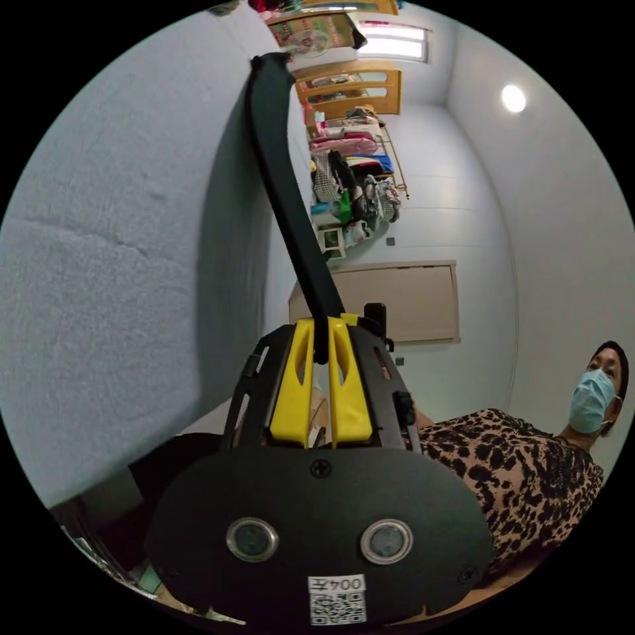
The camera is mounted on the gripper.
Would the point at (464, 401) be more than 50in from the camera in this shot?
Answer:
Yes
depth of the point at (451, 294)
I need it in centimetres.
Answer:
About 192.9cm
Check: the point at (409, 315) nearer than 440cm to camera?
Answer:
Yes
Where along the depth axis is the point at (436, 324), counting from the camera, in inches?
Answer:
About 78.7in
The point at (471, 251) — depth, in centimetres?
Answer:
About 181.8cm
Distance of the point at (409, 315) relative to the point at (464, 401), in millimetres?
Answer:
About 1437mm
